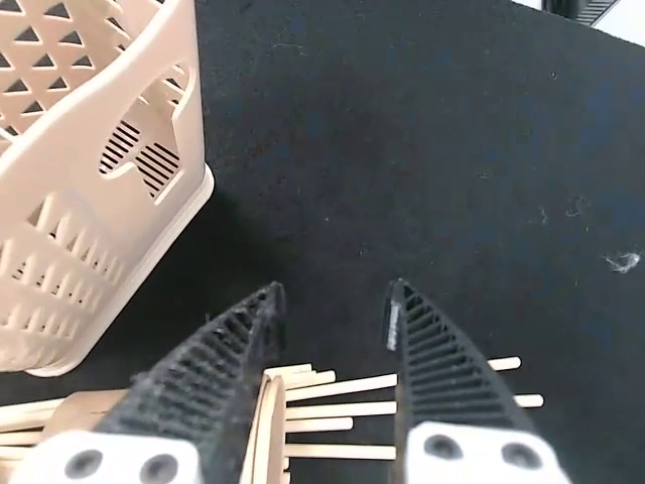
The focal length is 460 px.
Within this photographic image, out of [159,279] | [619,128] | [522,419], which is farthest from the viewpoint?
[619,128]

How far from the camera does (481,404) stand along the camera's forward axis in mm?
88

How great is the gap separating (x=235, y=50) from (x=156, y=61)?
0.185 metres

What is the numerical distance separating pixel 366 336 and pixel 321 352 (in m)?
0.027

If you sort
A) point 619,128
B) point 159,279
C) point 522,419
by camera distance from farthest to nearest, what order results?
point 619,128, point 159,279, point 522,419

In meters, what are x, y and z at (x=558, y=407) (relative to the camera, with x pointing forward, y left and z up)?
(0.257, -0.135, -0.096)

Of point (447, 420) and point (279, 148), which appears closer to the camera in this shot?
point (447, 420)

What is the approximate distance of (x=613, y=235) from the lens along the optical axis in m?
0.291

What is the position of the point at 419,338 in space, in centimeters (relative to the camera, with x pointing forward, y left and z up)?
(11.0, -2.5, -2.5)

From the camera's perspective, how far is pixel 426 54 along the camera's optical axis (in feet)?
1.056

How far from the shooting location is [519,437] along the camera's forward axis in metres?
0.079

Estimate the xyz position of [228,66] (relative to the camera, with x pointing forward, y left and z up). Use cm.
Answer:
(30.6, 5.9, 11.3)

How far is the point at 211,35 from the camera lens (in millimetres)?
312

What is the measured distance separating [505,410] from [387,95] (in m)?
0.257

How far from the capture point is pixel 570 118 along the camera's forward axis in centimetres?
31.5

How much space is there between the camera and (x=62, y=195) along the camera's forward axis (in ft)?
0.473

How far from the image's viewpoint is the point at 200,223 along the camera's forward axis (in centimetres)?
27.3

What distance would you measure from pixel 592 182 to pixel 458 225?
9.8cm

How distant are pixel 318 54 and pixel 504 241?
174mm

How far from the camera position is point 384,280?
0.271 meters

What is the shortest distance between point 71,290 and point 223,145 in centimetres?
13.7

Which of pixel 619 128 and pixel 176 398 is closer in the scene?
pixel 176 398

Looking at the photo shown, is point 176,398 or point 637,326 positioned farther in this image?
point 637,326
